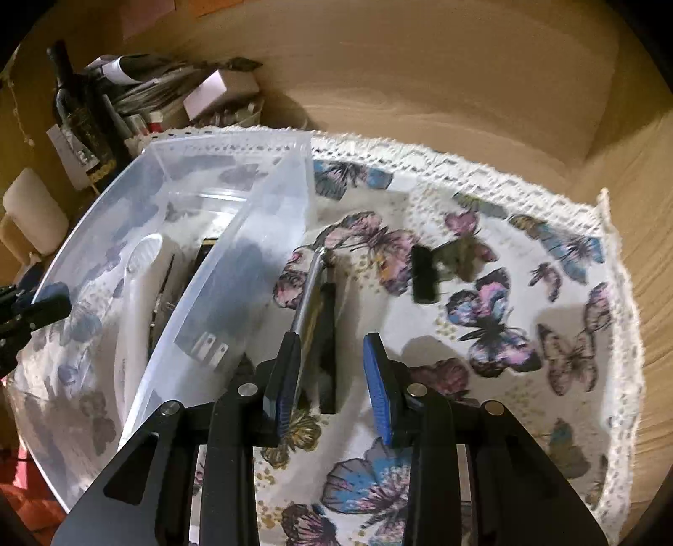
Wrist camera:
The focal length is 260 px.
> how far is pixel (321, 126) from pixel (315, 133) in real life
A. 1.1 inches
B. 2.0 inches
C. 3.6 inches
C. 3.6 inches
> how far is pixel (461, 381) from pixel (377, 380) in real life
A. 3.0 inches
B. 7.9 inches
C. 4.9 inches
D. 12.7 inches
A. 3.0 inches
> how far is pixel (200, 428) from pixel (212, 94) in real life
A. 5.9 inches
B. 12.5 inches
B. 12.5 inches
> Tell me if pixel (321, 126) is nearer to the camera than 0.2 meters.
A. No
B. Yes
A. No
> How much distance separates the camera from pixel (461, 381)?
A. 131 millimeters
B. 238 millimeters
A. 131 millimeters
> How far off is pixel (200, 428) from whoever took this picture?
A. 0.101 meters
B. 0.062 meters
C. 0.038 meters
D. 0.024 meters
B. 0.062 meters
